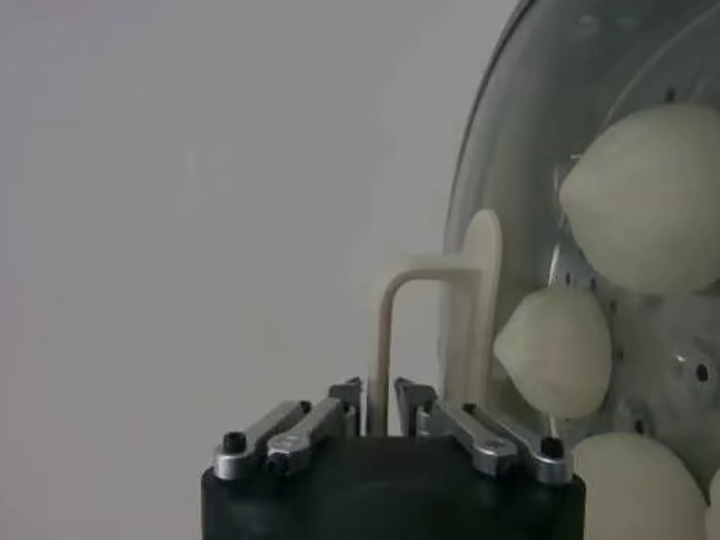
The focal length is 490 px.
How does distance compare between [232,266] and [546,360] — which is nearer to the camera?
[546,360]

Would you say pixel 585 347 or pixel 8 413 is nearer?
pixel 585 347

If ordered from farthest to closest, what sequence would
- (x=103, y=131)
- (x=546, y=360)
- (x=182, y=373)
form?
1. (x=182, y=373)
2. (x=103, y=131)
3. (x=546, y=360)

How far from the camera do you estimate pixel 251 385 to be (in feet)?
1.658

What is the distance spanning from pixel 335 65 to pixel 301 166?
0.336ft

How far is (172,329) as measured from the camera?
0.492 m

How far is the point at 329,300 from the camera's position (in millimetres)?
497

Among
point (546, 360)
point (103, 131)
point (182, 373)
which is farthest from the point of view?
point (182, 373)

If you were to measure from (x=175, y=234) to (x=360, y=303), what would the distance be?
19.6cm

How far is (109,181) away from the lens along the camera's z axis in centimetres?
46.8

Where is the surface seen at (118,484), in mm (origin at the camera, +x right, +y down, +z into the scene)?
(-261, 231, 513)

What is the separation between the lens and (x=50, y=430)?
0.499 m

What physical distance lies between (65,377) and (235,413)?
177 mm

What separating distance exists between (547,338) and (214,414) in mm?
379

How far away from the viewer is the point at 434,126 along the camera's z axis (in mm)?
484

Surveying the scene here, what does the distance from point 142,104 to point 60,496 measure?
1.375 ft

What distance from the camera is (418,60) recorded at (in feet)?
1.564

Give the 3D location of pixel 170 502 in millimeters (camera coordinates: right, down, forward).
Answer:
(-206, 253, 519)

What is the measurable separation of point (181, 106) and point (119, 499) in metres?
0.417

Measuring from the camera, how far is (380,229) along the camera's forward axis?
49.2 cm

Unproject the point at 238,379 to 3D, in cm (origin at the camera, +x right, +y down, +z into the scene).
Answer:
(-12.7, 11.4, 50.4)

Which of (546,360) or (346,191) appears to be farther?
(346,191)

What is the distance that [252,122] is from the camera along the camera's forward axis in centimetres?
46.9
